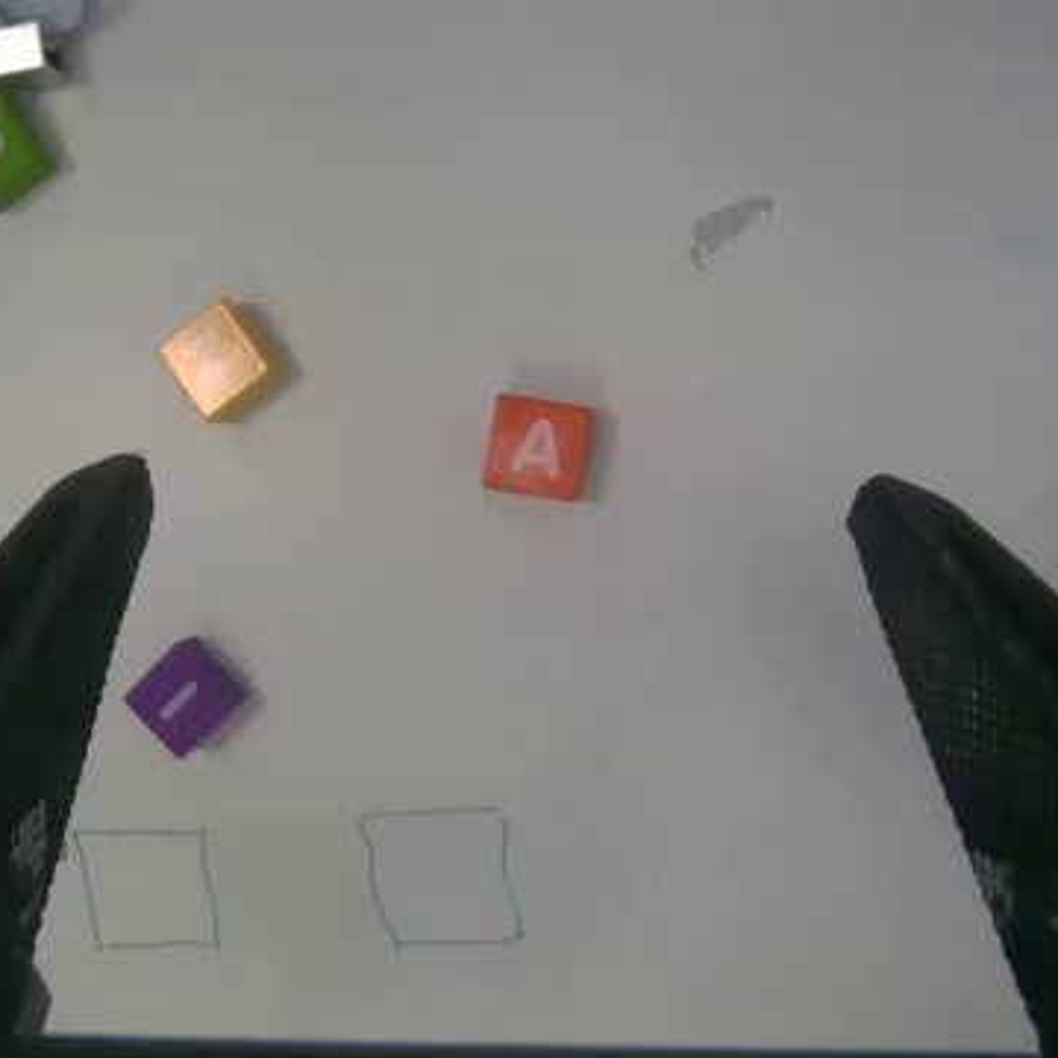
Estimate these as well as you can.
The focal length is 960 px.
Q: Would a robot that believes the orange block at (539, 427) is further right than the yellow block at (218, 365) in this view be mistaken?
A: no
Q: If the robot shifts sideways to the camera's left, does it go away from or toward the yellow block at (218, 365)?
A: toward
